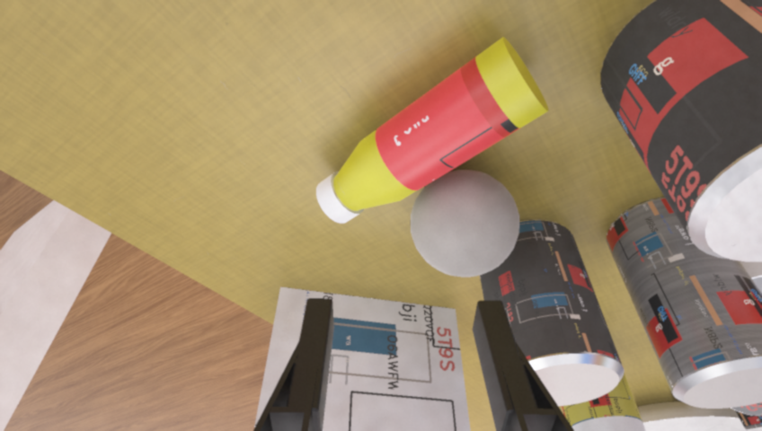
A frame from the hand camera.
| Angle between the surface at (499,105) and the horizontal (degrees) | 19 |
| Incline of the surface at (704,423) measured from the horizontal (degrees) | 0 |
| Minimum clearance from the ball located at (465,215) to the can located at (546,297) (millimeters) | 18 |
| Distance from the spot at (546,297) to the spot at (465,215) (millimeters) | 81 |
